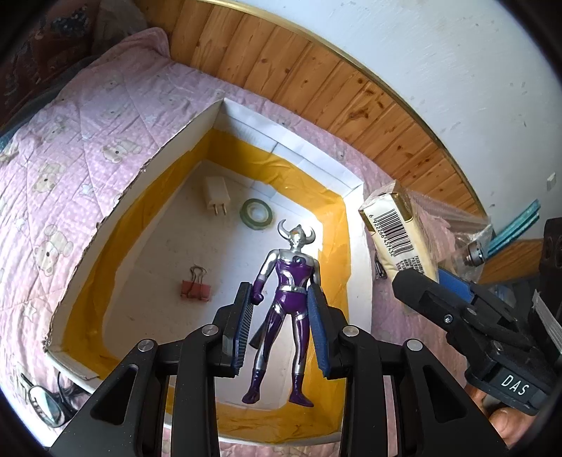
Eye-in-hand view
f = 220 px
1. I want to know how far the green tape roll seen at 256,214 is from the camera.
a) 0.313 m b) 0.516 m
a
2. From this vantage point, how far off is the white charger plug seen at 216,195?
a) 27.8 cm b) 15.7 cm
a
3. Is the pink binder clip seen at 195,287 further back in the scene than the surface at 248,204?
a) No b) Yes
a
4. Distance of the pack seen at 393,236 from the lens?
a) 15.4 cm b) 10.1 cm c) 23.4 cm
b
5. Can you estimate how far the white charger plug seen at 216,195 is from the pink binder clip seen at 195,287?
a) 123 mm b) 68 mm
a
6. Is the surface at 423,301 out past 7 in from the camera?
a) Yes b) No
b
